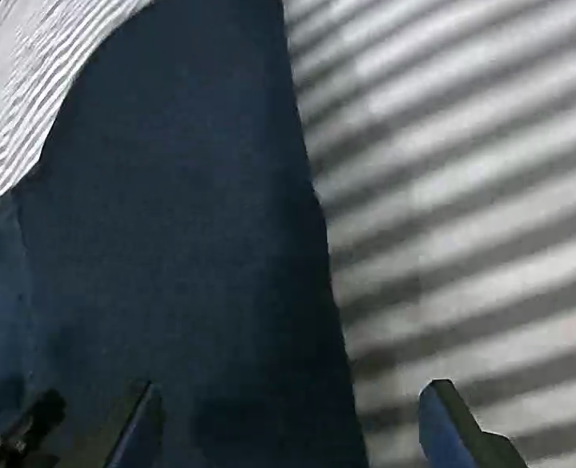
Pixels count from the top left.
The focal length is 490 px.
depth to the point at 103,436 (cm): 8.8
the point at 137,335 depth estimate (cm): 20.9
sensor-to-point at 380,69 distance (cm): 18.4
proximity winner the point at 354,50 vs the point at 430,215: point at 430,215
